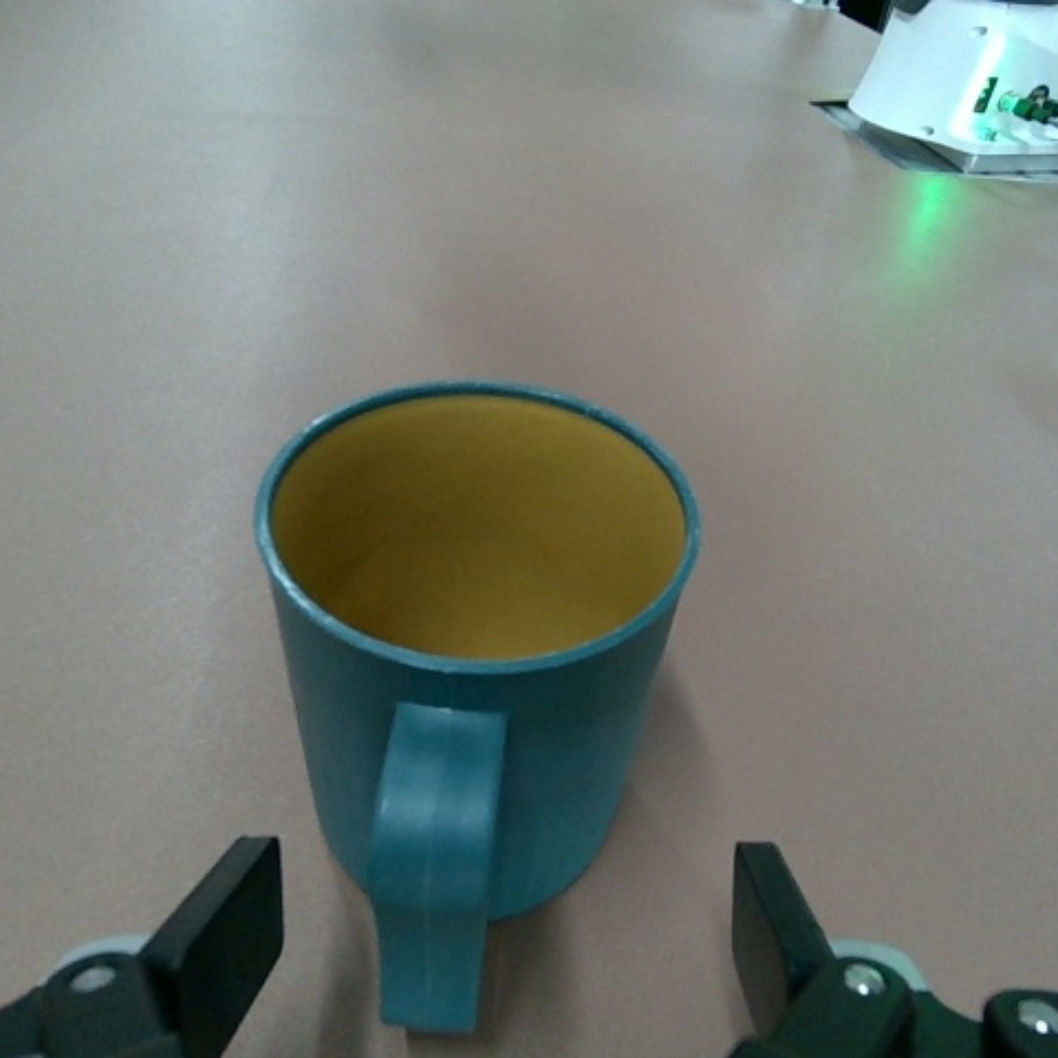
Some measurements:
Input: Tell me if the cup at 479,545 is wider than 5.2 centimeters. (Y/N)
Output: Y.
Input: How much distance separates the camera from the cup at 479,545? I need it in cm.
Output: 21.1 centimeters or so.
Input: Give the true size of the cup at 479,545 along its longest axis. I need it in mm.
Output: My estimate is 116 millimeters.
